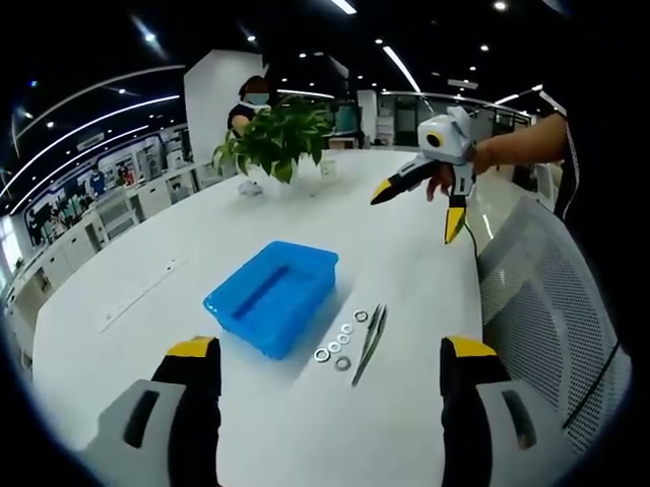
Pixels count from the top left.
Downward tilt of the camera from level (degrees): 32
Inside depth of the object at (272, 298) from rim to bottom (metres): 0.049
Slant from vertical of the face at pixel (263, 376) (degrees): 90
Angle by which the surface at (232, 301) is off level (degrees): 83
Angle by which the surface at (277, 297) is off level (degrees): 1
